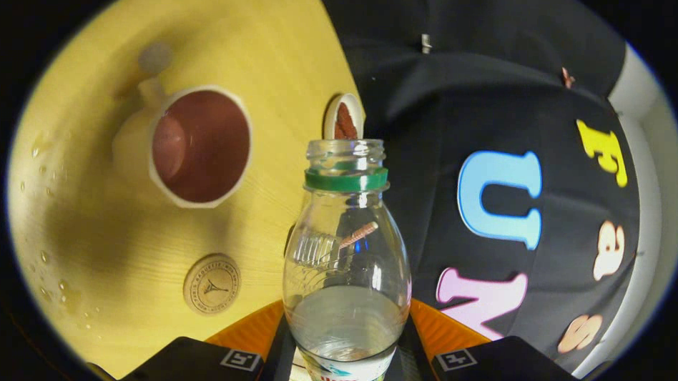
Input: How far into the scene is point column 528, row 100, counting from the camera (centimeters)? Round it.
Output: 63 cm or so.
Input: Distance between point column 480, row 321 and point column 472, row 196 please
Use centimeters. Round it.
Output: Somewhere around 41 cm.
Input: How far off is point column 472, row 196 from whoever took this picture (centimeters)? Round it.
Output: Maybe 59 cm.
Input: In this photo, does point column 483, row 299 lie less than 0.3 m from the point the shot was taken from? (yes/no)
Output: No.
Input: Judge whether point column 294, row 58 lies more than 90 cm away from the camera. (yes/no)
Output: No.
